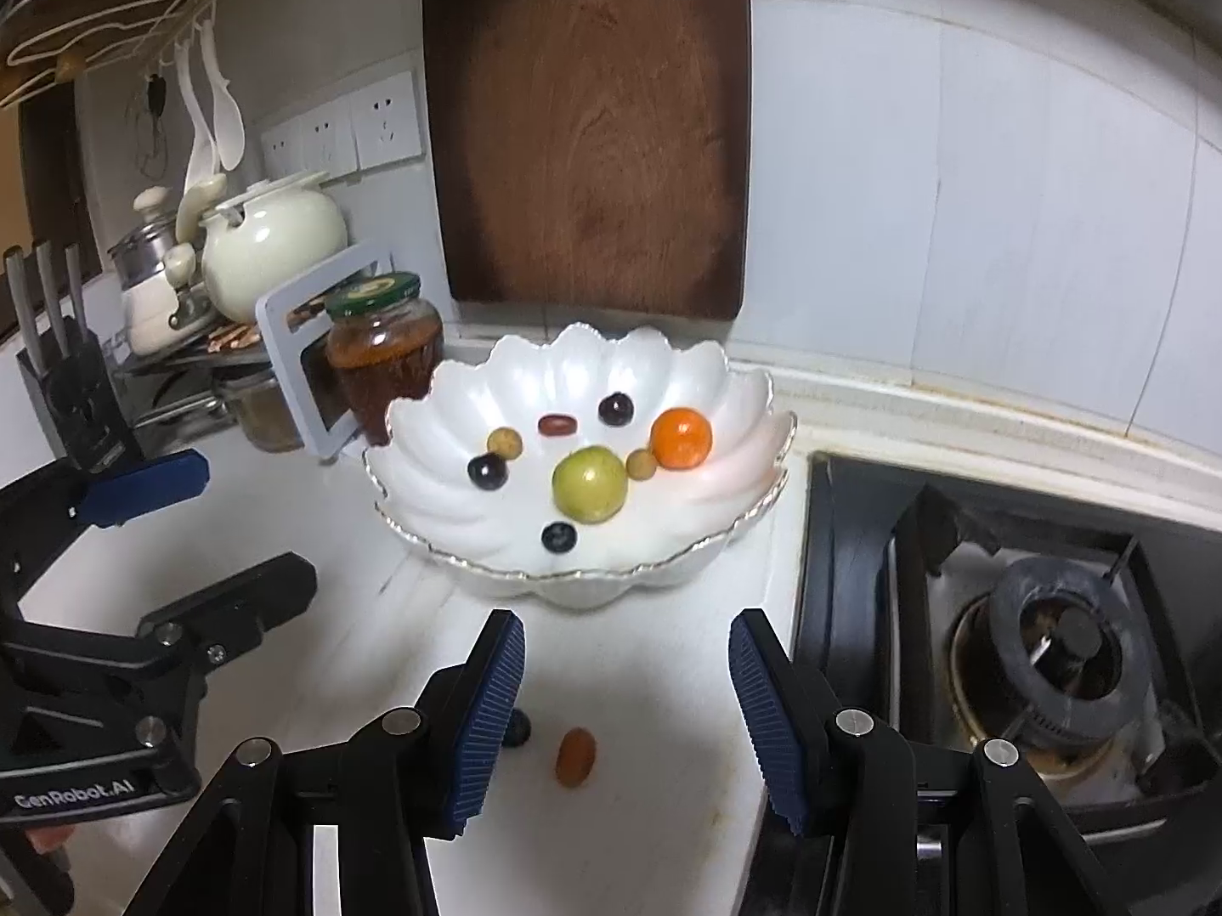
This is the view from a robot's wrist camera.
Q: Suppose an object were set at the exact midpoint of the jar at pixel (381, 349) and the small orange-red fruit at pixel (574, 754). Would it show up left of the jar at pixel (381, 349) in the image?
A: no
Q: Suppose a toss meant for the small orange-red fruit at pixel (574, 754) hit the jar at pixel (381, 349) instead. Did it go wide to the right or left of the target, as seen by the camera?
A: left
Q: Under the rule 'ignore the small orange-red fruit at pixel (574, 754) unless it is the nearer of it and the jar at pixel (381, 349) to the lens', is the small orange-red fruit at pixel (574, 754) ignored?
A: no
